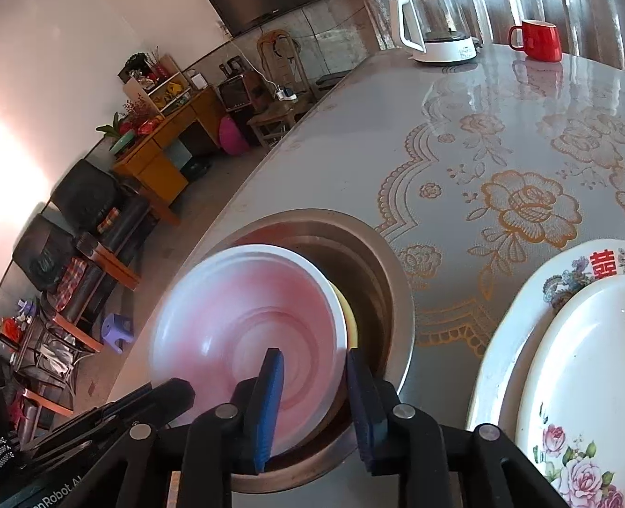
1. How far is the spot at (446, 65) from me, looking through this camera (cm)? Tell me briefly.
Looking through the camera, the spot at (446, 65) is about 40.2 cm away.
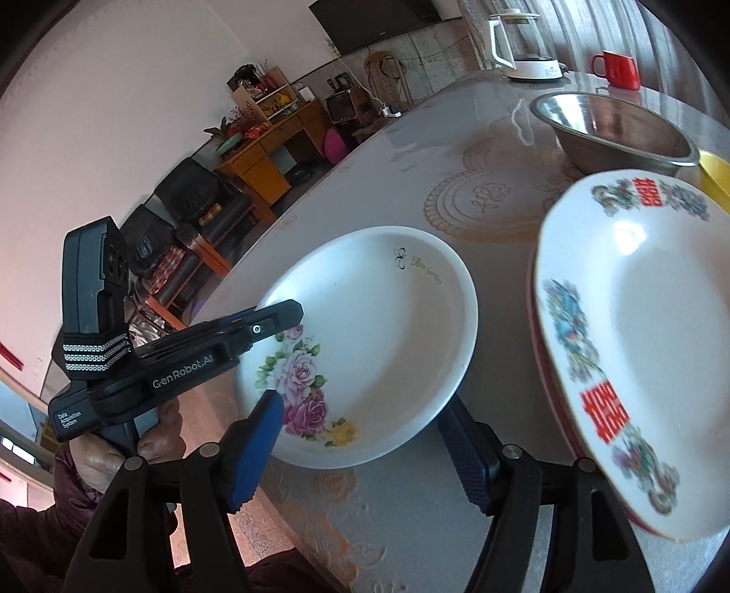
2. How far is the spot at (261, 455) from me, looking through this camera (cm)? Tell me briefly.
Looking through the camera, the spot at (261, 455) is about 8.2 cm away.
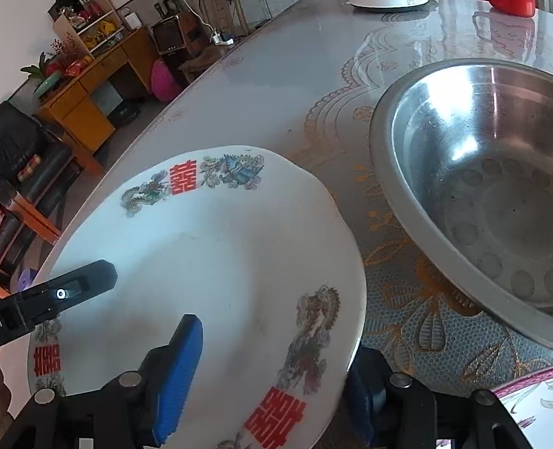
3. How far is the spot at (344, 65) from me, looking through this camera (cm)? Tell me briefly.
Looking through the camera, the spot at (344, 65) is about 26.9 cm away.
